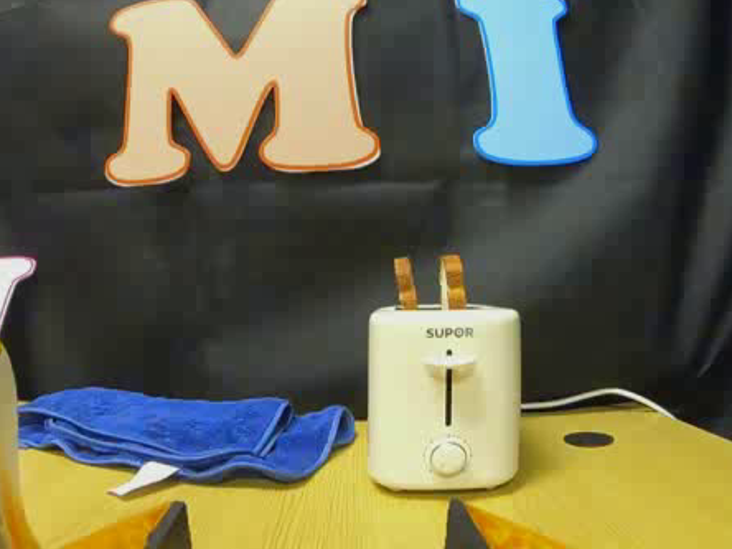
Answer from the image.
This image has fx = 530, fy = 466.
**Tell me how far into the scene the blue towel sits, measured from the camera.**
0.548 metres.

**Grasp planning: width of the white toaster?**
0.125 metres.

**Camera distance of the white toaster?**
0.402 metres.

